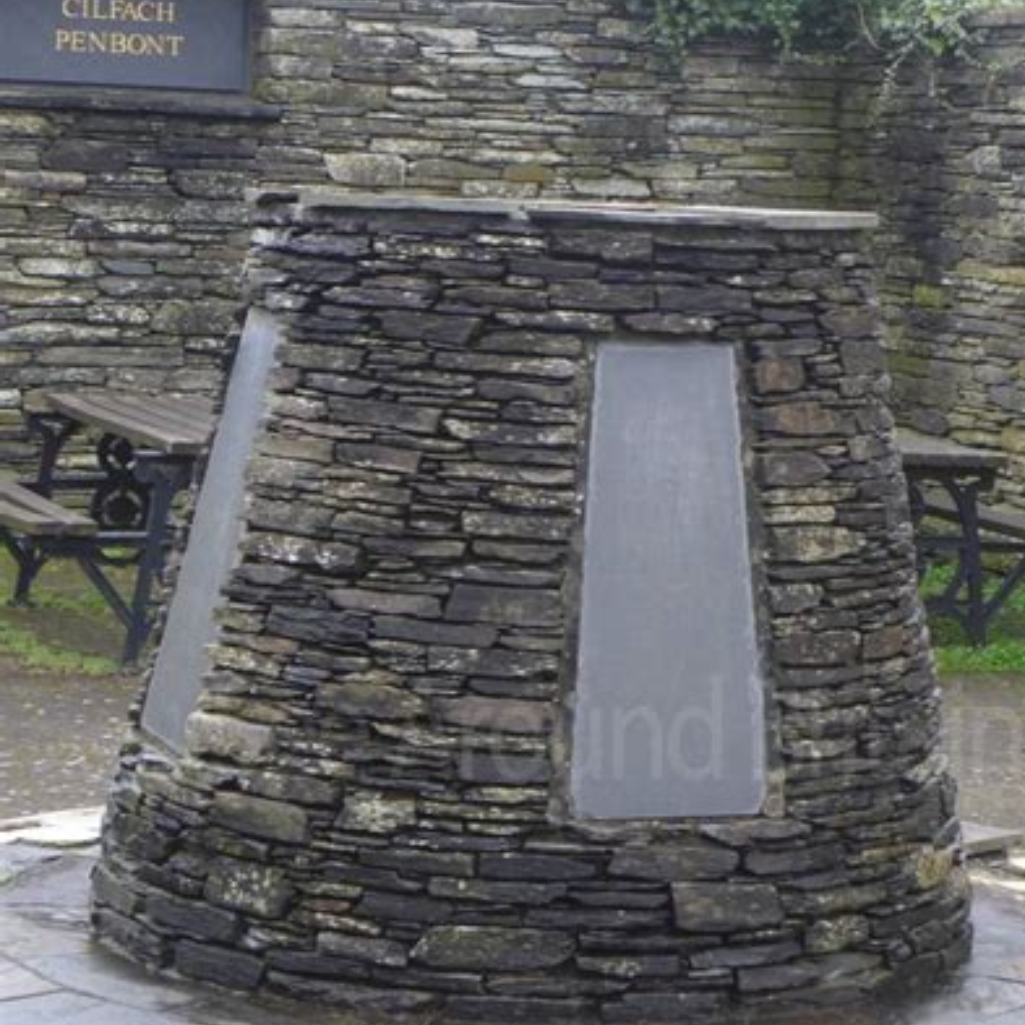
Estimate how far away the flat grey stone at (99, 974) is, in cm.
533.2
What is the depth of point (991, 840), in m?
6.957
